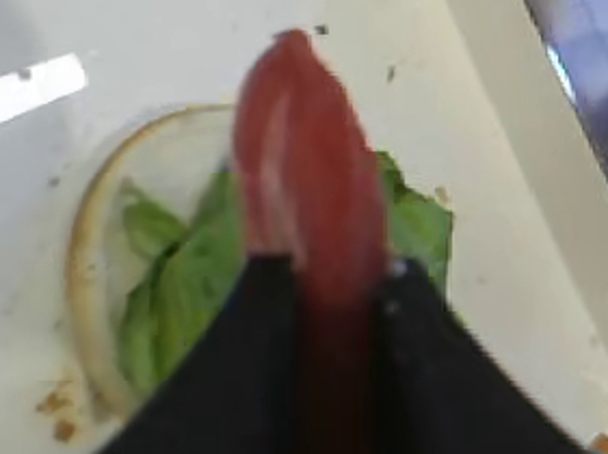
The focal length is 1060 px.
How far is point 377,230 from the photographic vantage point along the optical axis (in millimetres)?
114

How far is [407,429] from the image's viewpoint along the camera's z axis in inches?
3.37

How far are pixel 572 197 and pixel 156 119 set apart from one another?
0.441 feet

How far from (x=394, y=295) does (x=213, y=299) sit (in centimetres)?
13.1

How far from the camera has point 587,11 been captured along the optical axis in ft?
1.194

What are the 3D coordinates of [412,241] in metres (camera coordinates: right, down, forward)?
(0.027, 0.003, 0.268)

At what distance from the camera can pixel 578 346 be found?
0.336 m

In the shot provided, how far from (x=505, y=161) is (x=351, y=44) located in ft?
0.208

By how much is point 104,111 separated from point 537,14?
134 mm

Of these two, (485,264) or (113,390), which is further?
(485,264)

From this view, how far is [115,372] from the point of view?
254mm

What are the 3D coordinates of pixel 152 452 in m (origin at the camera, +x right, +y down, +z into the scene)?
(-0.011, 0.016, 0.080)

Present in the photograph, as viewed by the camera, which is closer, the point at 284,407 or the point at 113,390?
the point at 284,407

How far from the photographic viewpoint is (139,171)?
0.857 ft

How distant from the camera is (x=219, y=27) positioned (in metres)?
0.294

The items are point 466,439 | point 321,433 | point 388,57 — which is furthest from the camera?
point 388,57

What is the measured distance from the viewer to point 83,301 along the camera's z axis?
253 millimetres

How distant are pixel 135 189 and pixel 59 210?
0.022m

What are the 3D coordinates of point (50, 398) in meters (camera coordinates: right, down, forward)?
(-0.060, 0.040, 0.260)

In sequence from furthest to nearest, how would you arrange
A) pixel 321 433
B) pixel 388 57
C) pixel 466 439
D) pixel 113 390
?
1. pixel 388 57
2. pixel 113 390
3. pixel 321 433
4. pixel 466 439

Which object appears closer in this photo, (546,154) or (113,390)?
(113,390)

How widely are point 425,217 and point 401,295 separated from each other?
0.545ft

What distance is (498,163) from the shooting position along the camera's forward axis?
0.333 metres
